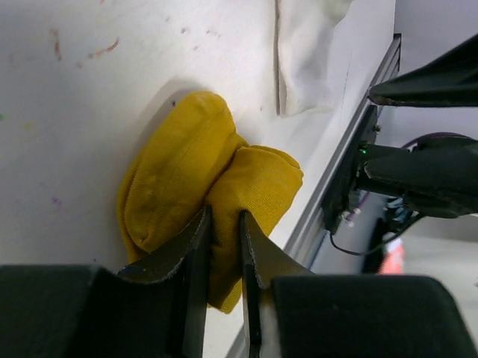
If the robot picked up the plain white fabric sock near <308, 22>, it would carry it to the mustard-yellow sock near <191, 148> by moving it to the left in the frame.
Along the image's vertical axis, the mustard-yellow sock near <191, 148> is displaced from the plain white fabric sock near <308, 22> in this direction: down.
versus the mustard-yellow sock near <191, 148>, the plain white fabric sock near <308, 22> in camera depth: farther
